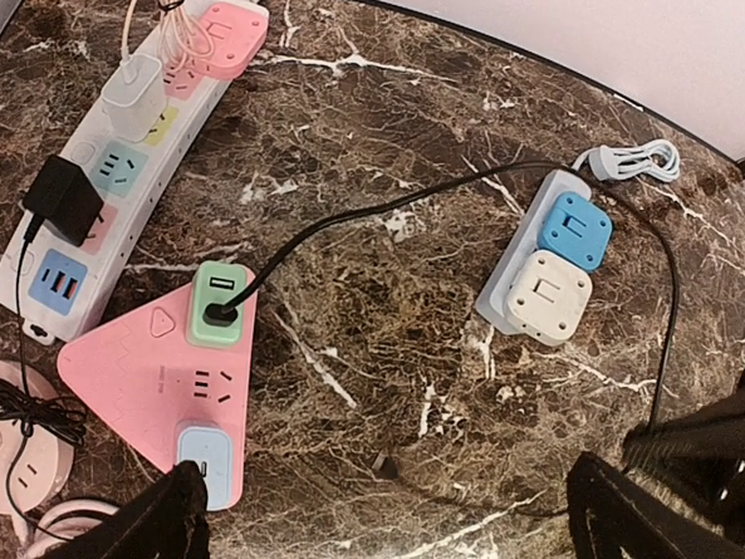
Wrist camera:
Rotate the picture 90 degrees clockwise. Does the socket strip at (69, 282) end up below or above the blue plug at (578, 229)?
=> above
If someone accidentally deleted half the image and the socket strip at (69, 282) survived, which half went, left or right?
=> right
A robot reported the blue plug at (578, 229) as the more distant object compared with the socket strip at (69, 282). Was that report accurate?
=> yes
